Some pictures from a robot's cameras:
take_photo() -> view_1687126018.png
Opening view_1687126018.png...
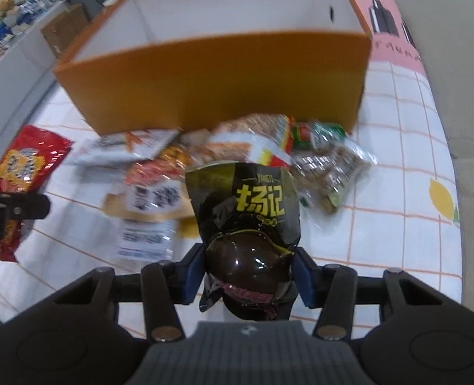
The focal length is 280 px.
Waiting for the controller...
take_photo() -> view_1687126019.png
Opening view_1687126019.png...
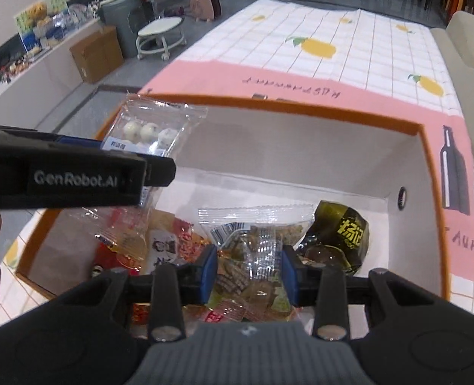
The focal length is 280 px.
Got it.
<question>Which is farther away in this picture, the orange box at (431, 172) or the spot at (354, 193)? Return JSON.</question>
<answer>{"estimate": "spot at (354, 193)"}</answer>
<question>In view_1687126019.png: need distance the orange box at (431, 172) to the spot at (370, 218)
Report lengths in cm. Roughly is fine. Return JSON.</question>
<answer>{"estimate_cm": 11}</answer>
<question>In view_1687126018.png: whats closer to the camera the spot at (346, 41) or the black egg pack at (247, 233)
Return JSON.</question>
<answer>{"estimate": "black egg pack at (247, 233)"}</answer>
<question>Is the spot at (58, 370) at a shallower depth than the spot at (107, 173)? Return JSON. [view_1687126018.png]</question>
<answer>{"estimate": true}</answer>
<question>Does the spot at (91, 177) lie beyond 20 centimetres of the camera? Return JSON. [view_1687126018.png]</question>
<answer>{"estimate": true}</answer>
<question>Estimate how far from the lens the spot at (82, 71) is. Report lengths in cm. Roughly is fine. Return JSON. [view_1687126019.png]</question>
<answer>{"estimate_cm": 133}</answer>
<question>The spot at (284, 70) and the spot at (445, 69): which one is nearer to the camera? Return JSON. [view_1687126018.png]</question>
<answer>{"estimate": "spot at (284, 70)"}</answer>
